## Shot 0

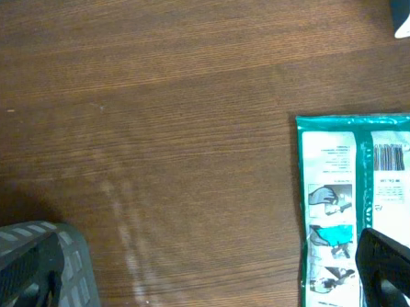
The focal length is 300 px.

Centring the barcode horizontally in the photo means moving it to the left.
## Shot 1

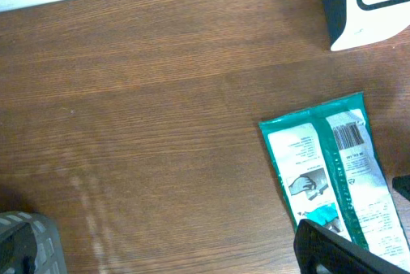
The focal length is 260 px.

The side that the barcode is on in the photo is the right.
